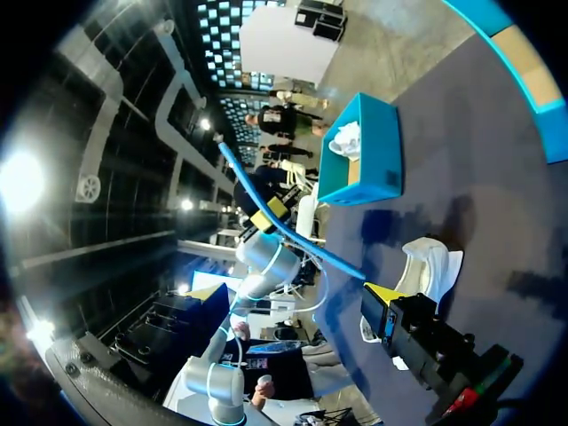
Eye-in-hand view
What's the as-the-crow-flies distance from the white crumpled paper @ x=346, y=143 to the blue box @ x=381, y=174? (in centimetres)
23.3
